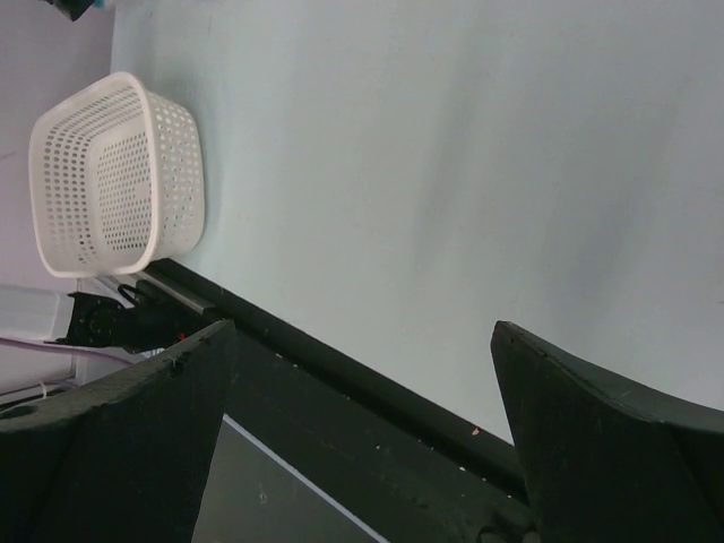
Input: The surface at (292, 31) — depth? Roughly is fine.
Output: It's roughly 19 in from the lens.
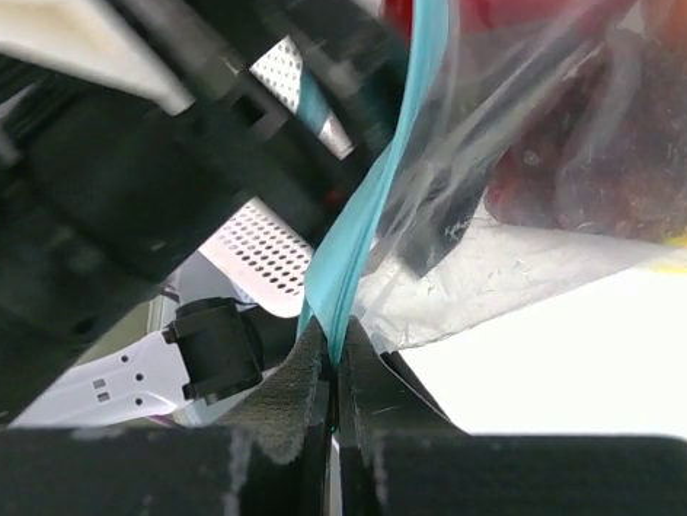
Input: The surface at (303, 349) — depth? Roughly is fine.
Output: It's roughly 4 in from the lens.
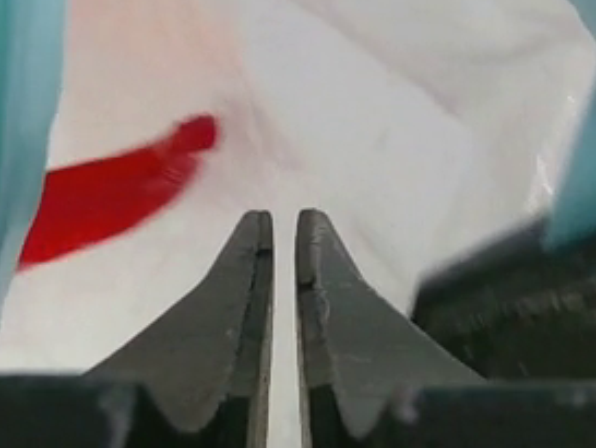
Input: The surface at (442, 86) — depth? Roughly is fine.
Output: It's roughly 20 in from the lens.
